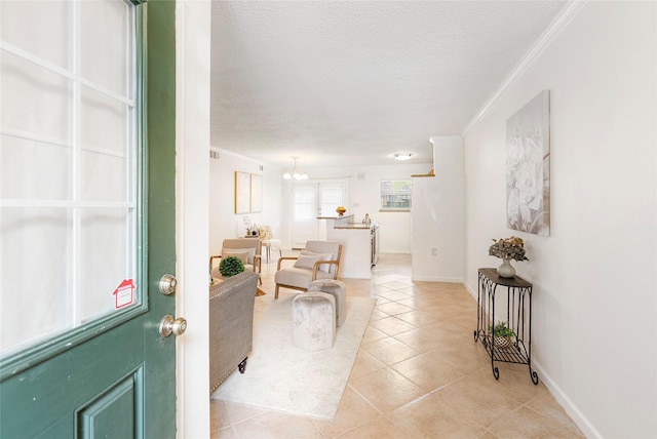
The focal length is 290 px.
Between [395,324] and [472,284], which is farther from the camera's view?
[472,284]

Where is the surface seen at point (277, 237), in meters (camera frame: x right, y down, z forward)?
(-1.50, 0.53, 8.67)

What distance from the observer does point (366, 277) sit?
530 cm

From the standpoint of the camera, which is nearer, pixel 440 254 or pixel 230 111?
pixel 230 111

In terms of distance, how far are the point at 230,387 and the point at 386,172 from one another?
22.3 feet

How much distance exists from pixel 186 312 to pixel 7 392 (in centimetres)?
58

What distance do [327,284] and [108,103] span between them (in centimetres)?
270

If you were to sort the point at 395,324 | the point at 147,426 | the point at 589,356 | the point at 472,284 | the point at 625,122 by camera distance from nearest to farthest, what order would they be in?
the point at 147,426, the point at 625,122, the point at 589,356, the point at 395,324, the point at 472,284

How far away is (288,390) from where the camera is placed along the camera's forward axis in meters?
2.06

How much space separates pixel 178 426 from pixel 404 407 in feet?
4.58

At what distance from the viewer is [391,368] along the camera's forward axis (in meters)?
2.34

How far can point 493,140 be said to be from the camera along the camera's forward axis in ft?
10.7

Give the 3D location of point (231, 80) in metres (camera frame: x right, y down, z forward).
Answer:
(-0.91, -1.30, 2.73)

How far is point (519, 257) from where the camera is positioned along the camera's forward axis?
2254 millimetres

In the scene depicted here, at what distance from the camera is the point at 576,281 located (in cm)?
175

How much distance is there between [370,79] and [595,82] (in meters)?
1.64

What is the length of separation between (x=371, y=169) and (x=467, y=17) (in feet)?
20.7

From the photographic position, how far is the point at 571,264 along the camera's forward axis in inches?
70.8

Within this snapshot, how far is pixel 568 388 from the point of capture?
72.1 inches

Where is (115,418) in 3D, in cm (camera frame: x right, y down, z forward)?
(-55, 51, 75)

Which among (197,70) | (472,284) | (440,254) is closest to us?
(197,70)

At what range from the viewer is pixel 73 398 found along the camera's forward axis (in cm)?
64

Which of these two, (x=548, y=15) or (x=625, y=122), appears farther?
(x=548, y=15)
